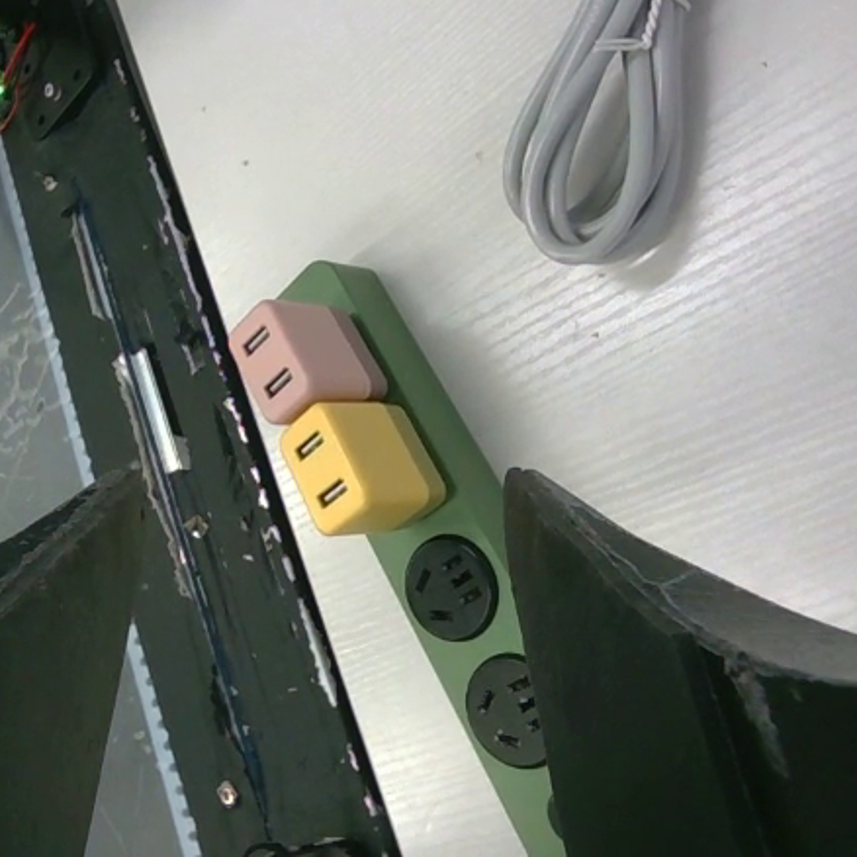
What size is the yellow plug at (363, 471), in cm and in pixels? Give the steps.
Actual size ~ 4.7 cm
Edge pixels: (329, 401), (392, 529)
Size in pixels = sqrt((392 - 329)**2 + (529 - 401)**2) = 143 px
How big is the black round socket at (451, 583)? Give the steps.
Actual size ~ 3.6 cm
Edge pixels: (451, 535), (451, 640)
Size in pixels = 640 - 535 = 105 px
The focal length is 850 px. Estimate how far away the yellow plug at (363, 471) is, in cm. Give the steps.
Distance from the camera = focal length * actual size / size in pixels = 850 * 4.7 / 143 = 27.9 cm
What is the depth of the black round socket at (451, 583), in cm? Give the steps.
Distance from the camera = focal length * actual size / size in pixels = 850 * 3.6 / 105 = 29.1 cm
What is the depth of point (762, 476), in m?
0.259
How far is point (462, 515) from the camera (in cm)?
29.2
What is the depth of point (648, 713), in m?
0.081
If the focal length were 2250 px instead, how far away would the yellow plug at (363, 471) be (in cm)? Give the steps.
Distance from the camera = focal length * actual size / size in pixels = 2250 * 4.7 / 143 = 74.0 cm
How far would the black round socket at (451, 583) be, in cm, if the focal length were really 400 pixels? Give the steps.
Distance from the camera = focal length * actual size / size in pixels = 400 * 3.6 / 105 = 13.7 cm
